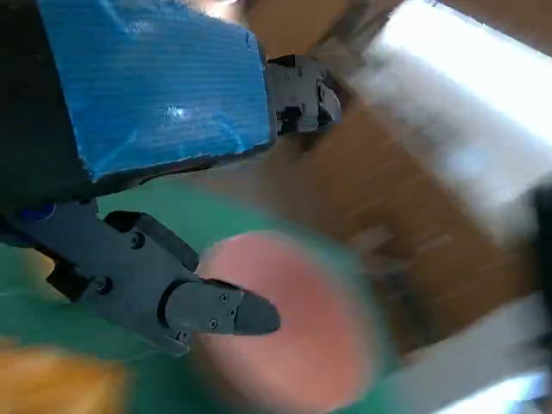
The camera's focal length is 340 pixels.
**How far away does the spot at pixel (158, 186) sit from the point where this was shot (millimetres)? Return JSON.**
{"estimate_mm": 542}

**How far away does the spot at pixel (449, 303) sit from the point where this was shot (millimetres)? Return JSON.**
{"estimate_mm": 1646}

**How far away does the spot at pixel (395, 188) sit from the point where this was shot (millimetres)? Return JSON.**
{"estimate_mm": 2000}

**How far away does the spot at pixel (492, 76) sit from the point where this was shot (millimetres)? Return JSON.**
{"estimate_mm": 1899}

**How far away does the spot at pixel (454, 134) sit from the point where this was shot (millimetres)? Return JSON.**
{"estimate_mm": 1938}

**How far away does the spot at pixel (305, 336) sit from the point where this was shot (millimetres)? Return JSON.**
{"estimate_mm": 388}

